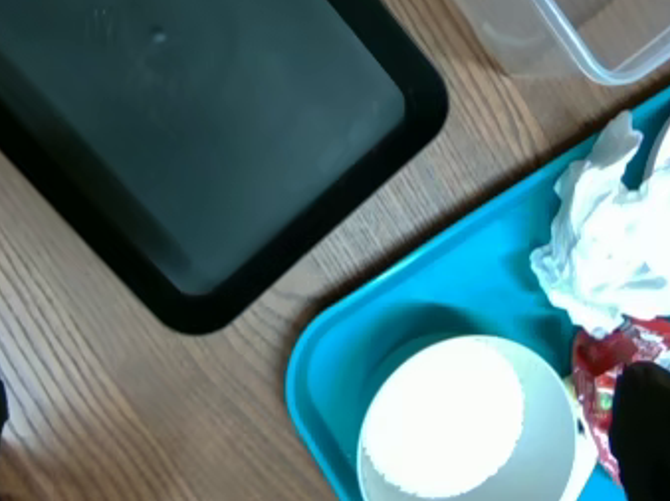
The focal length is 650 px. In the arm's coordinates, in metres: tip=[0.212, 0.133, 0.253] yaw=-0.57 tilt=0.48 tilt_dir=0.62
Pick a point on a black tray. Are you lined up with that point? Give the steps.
Black tray: at (203, 129)
Where the gripper would land: (218, 212)
Gap right in the picture ≈ -0.008 m
Gap up in the picture ≈ 0.045 m
Picture right, in the arm's axes = (cos(yaw), sin(yaw)) = (cos(-0.57), sin(-0.57)) = (0.842, -0.540)
Picture up, in the arm's axes = (-sin(yaw), cos(yaw)) = (0.540, 0.842)
Move = gap right × picture right + gap up × picture up = -0.008 × (0.842, -0.540) + 0.045 × (0.540, 0.842) = (0.018, 0.042) m
Target = tip + move = (0.212, 0.133) + (0.018, 0.042) = (0.230, 0.175) m
Distance to move = √(0.018² + 0.042²) = 0.046 m
Lined up (within 0.02 m)? 0.046 ≥ 0.02, so no
